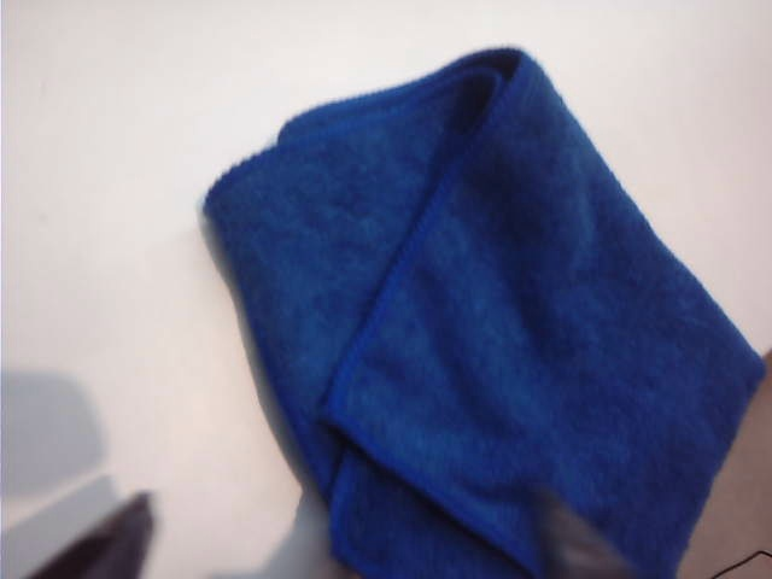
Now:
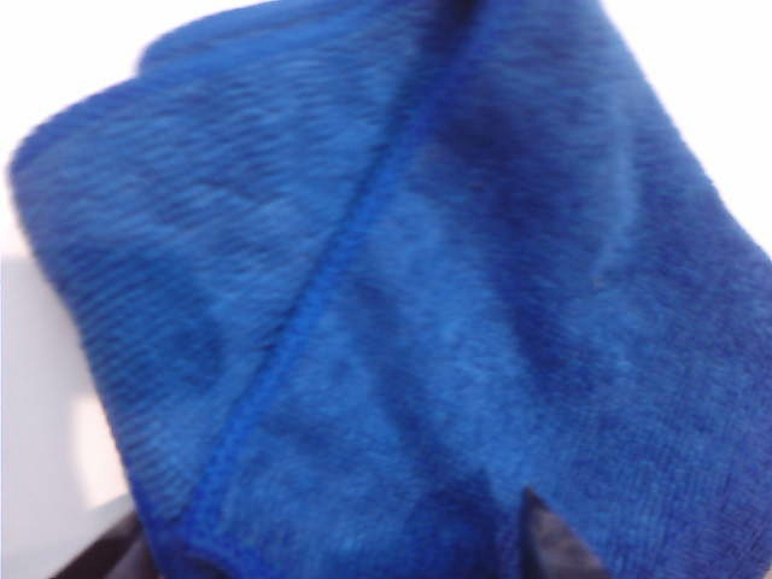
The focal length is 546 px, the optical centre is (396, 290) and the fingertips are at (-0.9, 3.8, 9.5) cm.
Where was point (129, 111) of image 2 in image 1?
[290, 159]
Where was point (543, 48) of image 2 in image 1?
[530, 127]
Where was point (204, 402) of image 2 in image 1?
[329, 341]
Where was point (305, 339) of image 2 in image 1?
[389, 306]
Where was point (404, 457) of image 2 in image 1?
[453, 390]
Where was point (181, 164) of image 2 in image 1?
[319, 192]
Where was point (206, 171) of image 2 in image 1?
[332, 197]
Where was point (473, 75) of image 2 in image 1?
[488, 142]
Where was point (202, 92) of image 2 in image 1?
[328, 149]
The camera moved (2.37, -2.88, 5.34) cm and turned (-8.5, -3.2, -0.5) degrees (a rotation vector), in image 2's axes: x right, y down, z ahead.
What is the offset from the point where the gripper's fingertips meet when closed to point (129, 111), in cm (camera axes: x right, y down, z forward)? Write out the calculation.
In image 1: (290, 159)
Lens distortion: small
With the camera's turn undone = (290, 159) rotated by (8.5, 3.2, 0.5) degrees = (319, 70)
Parallax in x = 319 - 129 = 190 px
Pixels from centre = 319 - 396 = -77 px
Depth = (focal length * move right - pixels from centre * move ahead) / parallax = (546 * 2.37 - (-77) * 5.34) / 190 = (1294.02 - (-411.18)) / 190 = 1705.2 / 190 = 9.0 cm
Right of the camera = (x - centre x) * depth / focal length = (129 - 396) * 9.0 / 546 = -4.4 cm
Down from the camera = (y - centre y) * depth / focal length = (111 - 290) * 9.0 / 546 = -3.0 cm
Offset = (right, down, depth) - fingertips = (-4.4, -3.0, 9.0) - (-0.9, 3.8, 9.5) = (-3.5, -6.8, -0.5) cm
Between the fingers? no
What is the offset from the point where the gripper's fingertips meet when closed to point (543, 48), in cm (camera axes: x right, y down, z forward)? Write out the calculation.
In image 1: (530, 127)
Lens distortion: small
With the camera's turn undone = (530, 127) rotated by (8.5, 3.2, 0.5) degrees = (574, 32)
Parallax in x = 574 - 543 = 31 px
Pixels from centre = 574 - 396 = 178 px
Depth = (focal length * move right - pixels from centre * move ahead) / parallax = (546 * 2.37 - 178 * 5.34) / 31 = (1294.02 - 950.52) / 31 = 343.5 / 31 = 11.1 cm
Right of the camera = (x - centre x) * depth / focal length = (543 - 396) * 11.1 / 546 = 3.0 cm
Down from the camera = (y - centre y) * depth / focal length = (48 - 290) * 11.1 / 546 = -4.9 cm
Offset = (right, down, depth) - fingertips = (3.0, -4.9, 11.1) - (-0.9, 3.8, 9.5) = (3.9, -8.7, 1.6) cm
Between the fingers? no
